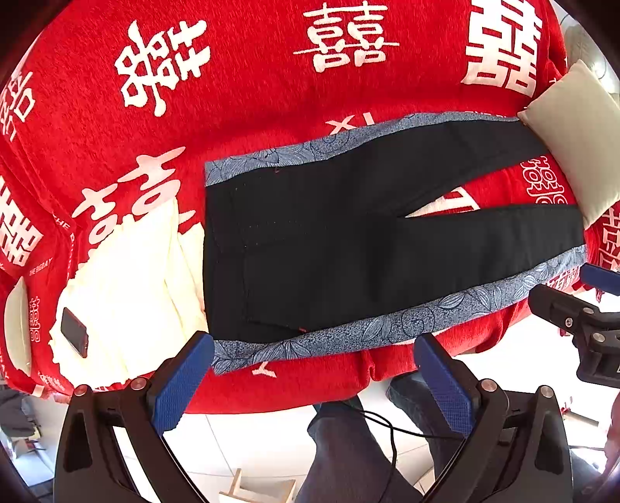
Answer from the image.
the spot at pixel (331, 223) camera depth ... 14.1 inches
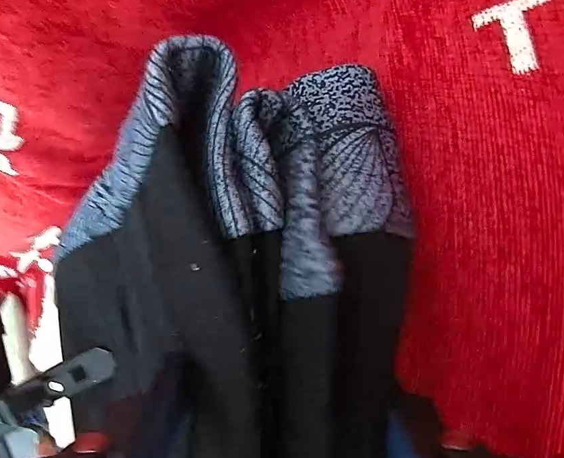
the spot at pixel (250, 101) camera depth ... 3.9 inches
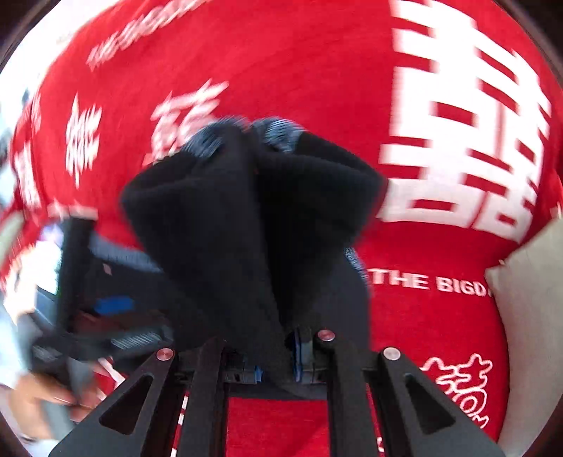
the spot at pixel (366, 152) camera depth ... 9.1 inches
